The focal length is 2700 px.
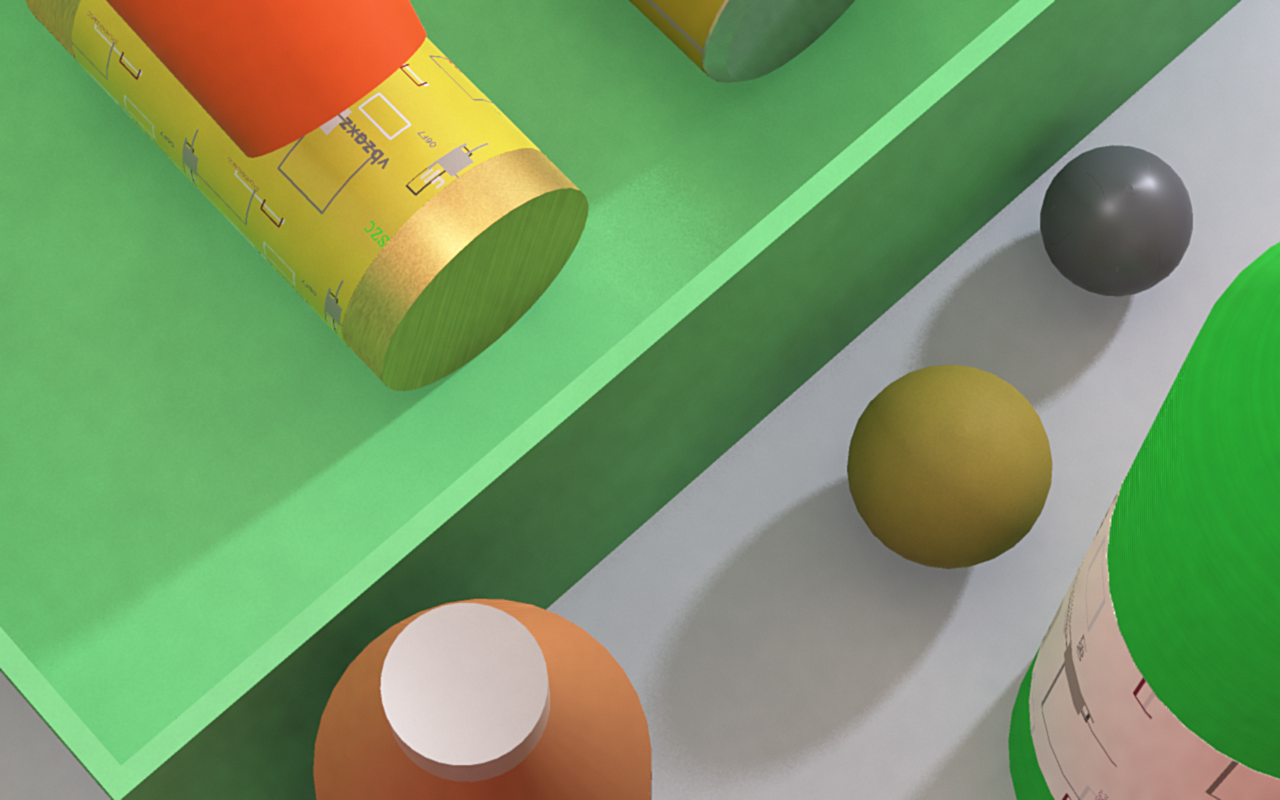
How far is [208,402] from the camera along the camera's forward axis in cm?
71.2

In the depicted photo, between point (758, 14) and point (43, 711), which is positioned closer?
point (43, 711)

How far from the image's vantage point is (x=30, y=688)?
564mm

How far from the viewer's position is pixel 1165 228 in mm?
695

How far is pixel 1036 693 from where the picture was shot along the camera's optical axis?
0.633 metres

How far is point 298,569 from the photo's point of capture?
0.696 m

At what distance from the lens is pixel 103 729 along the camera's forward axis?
68.1 centimetres

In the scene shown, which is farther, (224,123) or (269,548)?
(269,548)

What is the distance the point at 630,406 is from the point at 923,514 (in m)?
0.089

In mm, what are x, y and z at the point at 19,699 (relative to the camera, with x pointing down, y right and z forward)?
(76, -158, 686)

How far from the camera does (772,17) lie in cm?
70.7

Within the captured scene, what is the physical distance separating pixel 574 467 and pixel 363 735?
117mm

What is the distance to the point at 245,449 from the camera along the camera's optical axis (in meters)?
0.707

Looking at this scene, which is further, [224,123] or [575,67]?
[575,67]

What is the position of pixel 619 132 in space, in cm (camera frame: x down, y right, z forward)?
(-7.3, -0.6, 74.0)

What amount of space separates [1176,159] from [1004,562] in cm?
12.7

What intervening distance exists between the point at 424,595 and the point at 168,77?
0.162 metres

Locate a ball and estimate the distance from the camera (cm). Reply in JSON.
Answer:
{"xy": [949, 466], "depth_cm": 65.6}
